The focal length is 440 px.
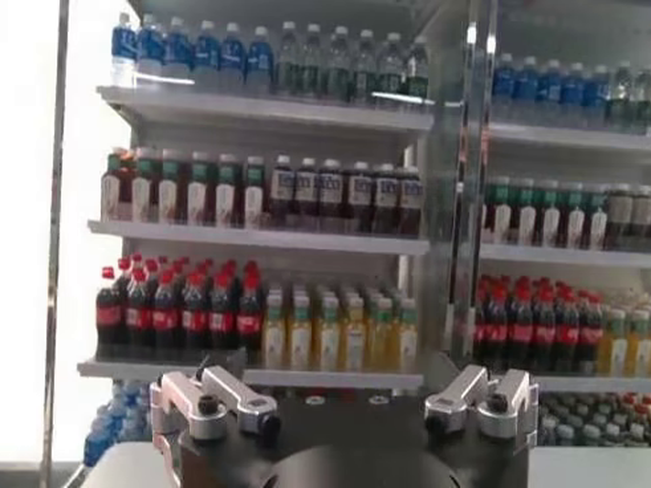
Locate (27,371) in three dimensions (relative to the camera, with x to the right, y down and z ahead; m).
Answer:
(-1.129, 0.483, 1.602)

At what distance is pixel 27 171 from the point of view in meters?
1.563

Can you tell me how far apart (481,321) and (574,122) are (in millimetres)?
660

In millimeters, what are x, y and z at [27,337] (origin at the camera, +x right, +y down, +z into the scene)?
(-1125, 352, 1599)

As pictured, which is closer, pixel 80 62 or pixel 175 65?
pixel 175 65

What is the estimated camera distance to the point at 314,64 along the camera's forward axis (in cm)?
117.8

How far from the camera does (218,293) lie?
1104 millimetres

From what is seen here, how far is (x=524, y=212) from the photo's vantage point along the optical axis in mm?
1232

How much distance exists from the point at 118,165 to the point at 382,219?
700mm

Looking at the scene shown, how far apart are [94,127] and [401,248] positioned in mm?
1138

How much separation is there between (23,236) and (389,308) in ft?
4.471

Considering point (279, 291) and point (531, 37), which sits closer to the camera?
point (279, 291)

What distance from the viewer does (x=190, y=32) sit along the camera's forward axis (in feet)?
3.811

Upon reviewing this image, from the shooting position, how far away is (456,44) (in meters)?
1.089

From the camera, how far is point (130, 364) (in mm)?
1055

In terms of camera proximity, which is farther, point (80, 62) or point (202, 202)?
point (80, 62)

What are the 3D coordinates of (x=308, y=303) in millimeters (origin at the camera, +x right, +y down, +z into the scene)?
(-46, 155, 1145)

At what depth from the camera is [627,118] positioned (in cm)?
131.6

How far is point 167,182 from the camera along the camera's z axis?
1095mm

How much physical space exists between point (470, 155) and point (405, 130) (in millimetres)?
257

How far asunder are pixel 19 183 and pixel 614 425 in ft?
6.949
